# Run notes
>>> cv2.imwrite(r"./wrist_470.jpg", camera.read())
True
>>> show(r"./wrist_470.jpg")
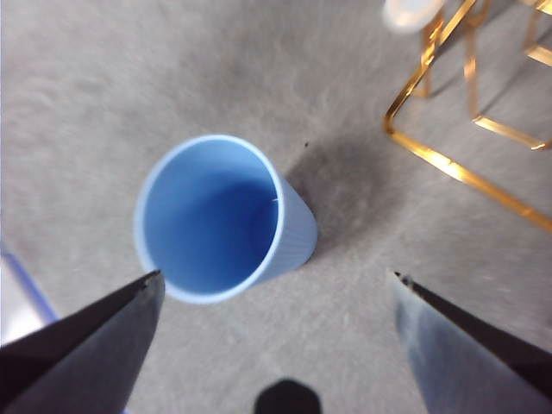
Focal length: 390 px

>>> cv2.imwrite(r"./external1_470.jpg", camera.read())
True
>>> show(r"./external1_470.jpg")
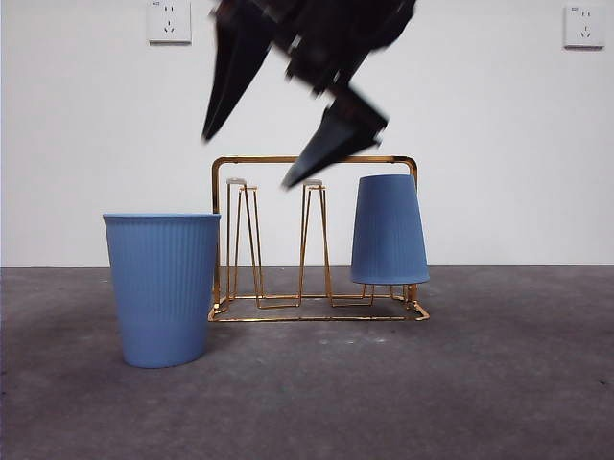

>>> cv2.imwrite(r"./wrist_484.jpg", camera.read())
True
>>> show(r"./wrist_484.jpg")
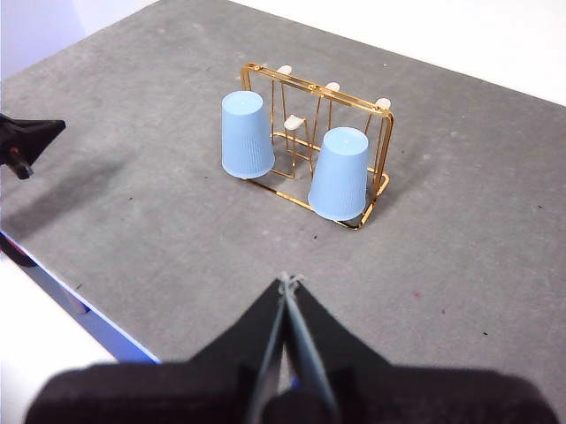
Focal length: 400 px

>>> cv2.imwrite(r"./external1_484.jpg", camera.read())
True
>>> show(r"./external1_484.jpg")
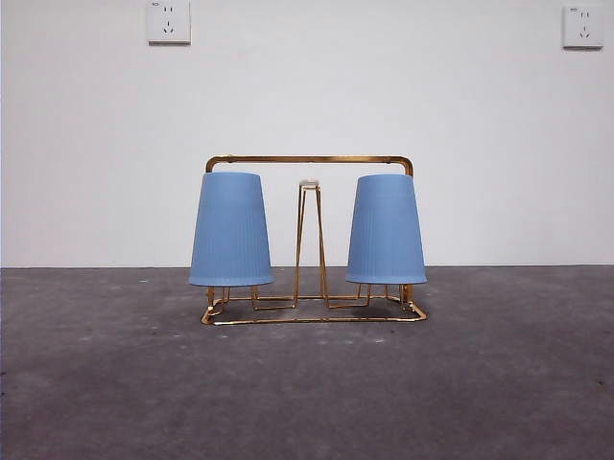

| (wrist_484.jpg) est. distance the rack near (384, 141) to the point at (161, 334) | 37.2 cm. |
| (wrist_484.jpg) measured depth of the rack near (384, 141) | 52.0 cm. |
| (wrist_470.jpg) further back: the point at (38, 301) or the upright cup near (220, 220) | The point at (38, 301). |
